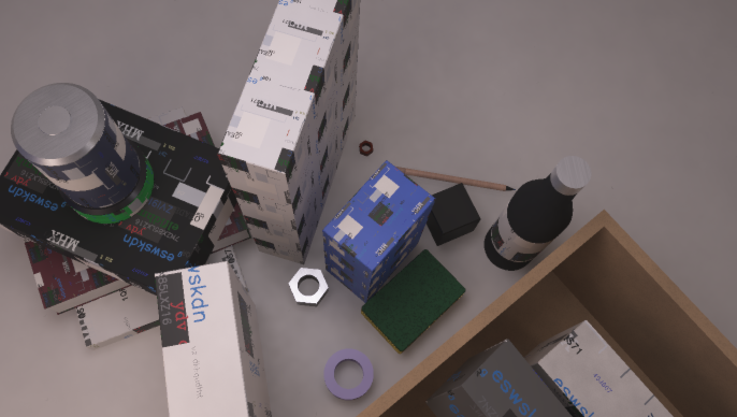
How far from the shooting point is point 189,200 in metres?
0.676

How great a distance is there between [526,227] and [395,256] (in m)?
0.134

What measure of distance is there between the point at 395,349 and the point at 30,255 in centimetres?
40.3

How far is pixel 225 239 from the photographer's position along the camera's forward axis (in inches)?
28.88

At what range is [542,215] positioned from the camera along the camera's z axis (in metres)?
0.633

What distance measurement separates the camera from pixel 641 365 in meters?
0.744

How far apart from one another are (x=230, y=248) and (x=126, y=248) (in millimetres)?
129

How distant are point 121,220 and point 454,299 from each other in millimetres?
358

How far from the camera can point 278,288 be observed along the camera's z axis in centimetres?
76.8

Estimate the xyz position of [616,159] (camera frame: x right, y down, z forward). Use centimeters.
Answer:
(30.6, -6.0, 83.8)

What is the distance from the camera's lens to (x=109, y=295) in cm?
73.4

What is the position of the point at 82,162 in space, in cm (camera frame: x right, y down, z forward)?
(-23.0, -3.7, 54.2)

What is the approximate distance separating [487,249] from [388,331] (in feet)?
0.502

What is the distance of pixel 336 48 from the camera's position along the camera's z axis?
576 mm

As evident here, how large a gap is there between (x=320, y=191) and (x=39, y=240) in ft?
0.941

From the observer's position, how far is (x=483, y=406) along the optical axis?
1.864 ft

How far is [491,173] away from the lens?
0.825 metres

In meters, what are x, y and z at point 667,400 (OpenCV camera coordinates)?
(0.330, 0.211, 0.742)
